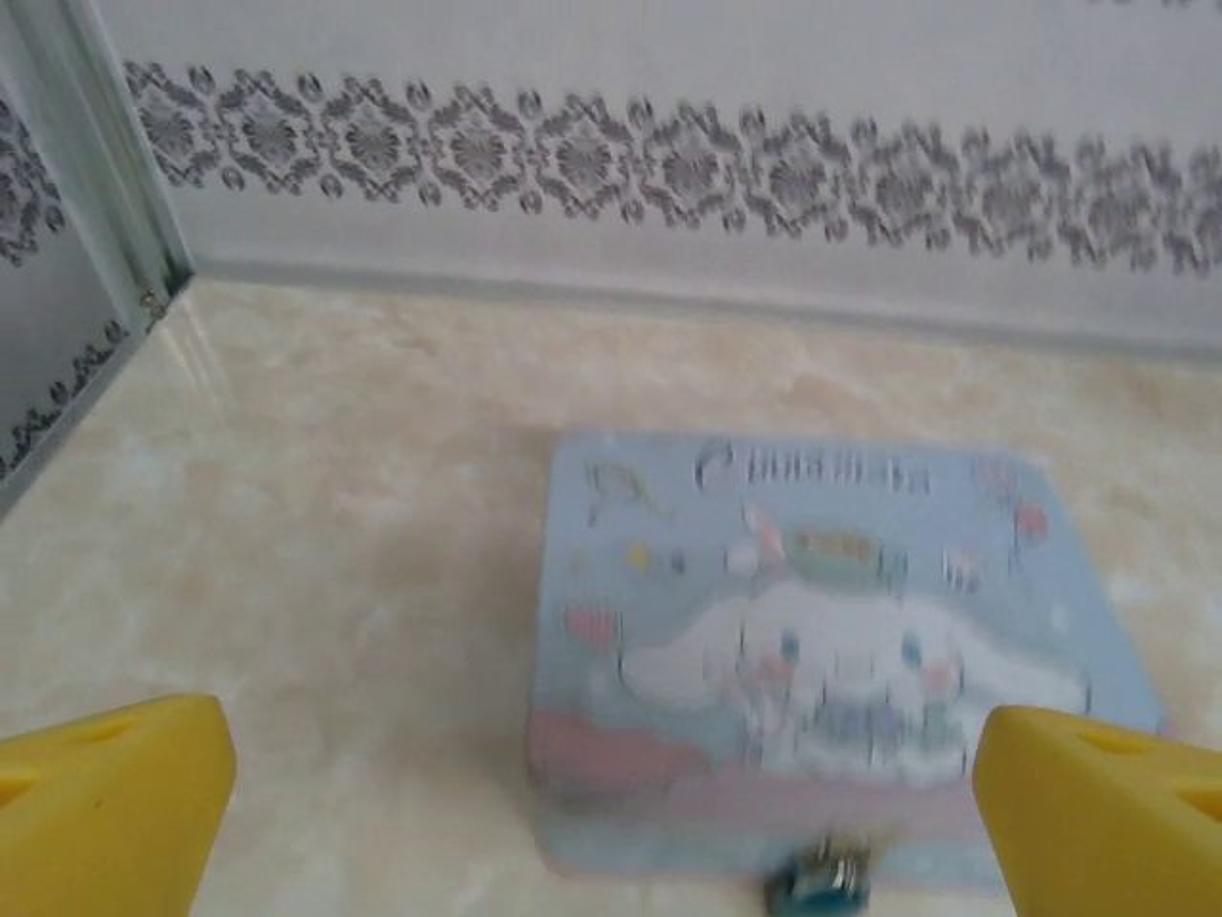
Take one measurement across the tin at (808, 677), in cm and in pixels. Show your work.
True size: about 17.5 cm
Opposite edges: (532, 662), (1158, 697)
Apparent size = sqrt((1158 - 532)^2 + (697 - 662)^2) = 627 px
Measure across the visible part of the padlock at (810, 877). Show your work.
True size: about 3.1 cm
Opposite edges: (770, 877), (869, 877)
Apparent size = 869 - 770 = 99 px
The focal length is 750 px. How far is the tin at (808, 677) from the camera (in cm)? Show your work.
Distance from the camera = focal length * true size / apparent size = 750 * 17.5 / 627 = 20.9 cm
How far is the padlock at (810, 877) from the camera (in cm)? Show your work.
Distance from the camera = focal length * true size / apparent size = 750 * 3.1 / 99 = 23.5 cm
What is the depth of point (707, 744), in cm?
19.2
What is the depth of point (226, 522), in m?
0.326
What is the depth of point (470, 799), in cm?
25.2
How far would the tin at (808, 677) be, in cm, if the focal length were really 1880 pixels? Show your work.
Distance from the camera = focal length * true size / apparent size = 1880 * 17.5 / 627 = 52.5 cm
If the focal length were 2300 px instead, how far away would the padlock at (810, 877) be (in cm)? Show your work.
Distance from the camera = focal length * true size / apparent size = 2300 * 3.1 / 99 = 72.0 cm
